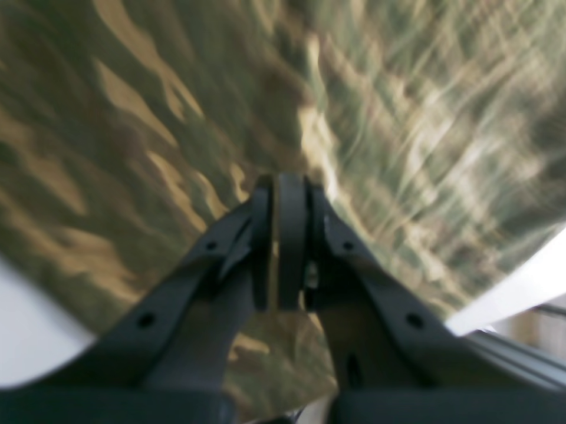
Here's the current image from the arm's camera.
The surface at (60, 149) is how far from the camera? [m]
0.166 m.
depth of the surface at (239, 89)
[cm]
19.8 cm.
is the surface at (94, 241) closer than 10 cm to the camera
No.
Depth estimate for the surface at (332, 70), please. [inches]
8.6 in.
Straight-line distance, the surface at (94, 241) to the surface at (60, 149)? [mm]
51 mm.
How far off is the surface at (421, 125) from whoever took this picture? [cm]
25.2 cm.
